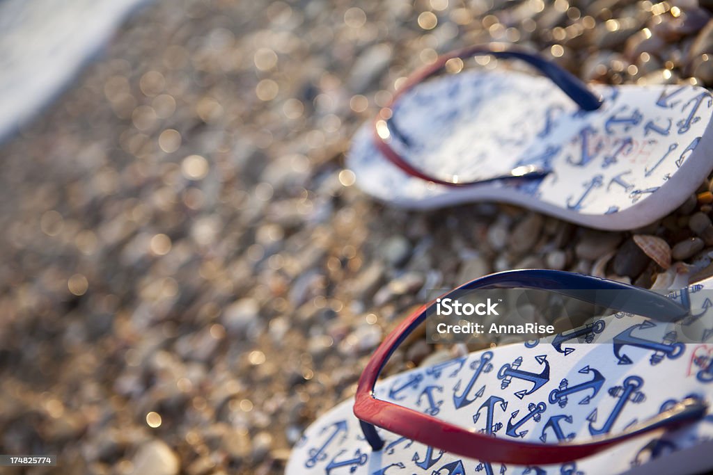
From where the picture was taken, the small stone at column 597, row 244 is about 329 millimeters away.
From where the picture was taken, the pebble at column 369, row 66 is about 519 millimeters away.
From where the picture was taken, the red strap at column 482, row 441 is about 251 millimeters away.
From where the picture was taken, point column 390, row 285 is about 388 millimeters away.
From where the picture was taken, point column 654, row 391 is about 257 millimeters away.
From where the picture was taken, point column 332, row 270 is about 418 millimeters away.
